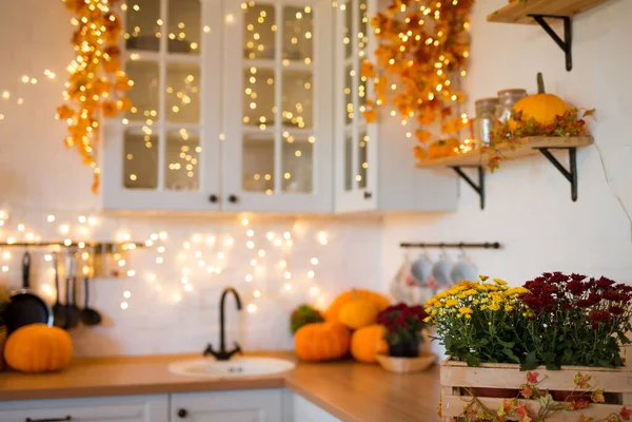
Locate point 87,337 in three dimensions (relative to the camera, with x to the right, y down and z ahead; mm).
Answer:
(-951, 525, 3311)

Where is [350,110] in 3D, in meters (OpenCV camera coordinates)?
(0.14, -0.41, 3.20)

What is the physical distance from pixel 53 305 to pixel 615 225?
7.30ft

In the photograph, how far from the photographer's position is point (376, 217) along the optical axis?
368 cm

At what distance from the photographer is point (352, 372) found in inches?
119

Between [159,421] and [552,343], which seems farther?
[159,421]

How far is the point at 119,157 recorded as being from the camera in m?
3.06

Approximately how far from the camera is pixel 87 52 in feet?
10.0

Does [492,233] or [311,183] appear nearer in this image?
[492,233]

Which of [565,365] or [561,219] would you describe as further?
[561,219]

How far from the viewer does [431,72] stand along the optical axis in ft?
9.44

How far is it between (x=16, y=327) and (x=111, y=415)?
661 mm

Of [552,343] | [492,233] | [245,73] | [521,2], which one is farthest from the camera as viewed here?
[245,73]

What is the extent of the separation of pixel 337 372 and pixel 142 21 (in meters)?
1.56

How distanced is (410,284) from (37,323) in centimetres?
150

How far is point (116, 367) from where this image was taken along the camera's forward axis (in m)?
3.07

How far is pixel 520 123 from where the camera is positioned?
2.14 meters

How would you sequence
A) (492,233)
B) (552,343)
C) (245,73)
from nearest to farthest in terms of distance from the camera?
(552,343) < (492,233) < (245,73)

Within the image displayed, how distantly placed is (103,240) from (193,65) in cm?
83

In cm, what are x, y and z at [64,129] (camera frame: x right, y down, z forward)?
(-105, -34, 330)

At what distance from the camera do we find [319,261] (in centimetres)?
360

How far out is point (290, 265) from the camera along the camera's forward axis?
357 centimetres

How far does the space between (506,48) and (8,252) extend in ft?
6.84
